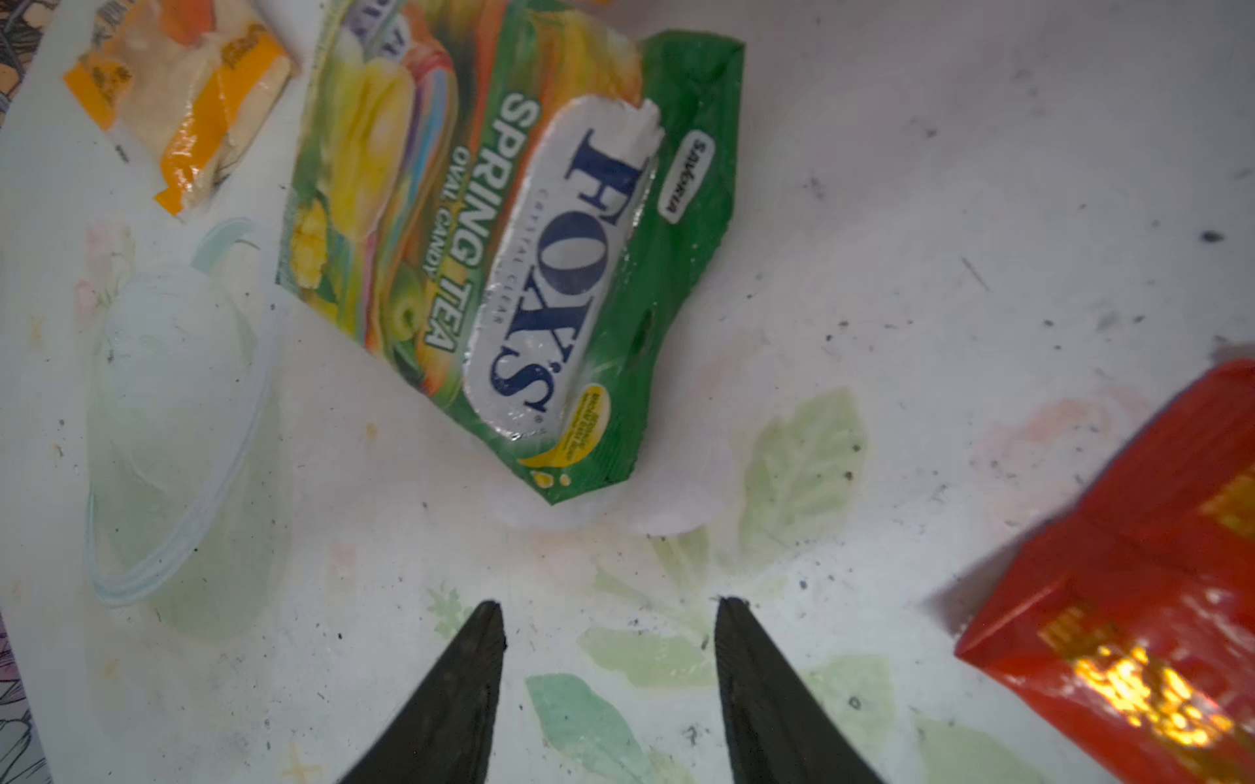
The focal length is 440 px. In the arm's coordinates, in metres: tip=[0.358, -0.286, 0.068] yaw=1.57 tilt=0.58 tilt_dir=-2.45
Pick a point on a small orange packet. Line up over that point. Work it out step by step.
Small orange packet: at (184, 102)
Spot straight below the gripper: (670, 539)
Error right in the image: about -0.207 m
Error up in the image: about 0.158 m
Image right, in the arm's axes = (cos(yaw), sin(yaw)) = (cos(1.57), sin(1.57)) = (0.001, 1.000)
Image up, in the arm's axes = (-sin(yaw), cos(yaw)) = (-1.000, 0.001)
Move = error right * image right + error up * image up = -0.207 * (0.001, 1.000) + 0.158 * (-1.000, 0.001) = (-0.158, -0.207) m
Target = tip + move = (0.358, -0.286) + (-0.158, -0.207) = (0.200, -0.493) m
Distance to move = sqrt((-0.158)^2 + (-0.207)^2) = 0.260 m
Already lined up (within 0.02 m)? 0.260 >= 0.02, so no
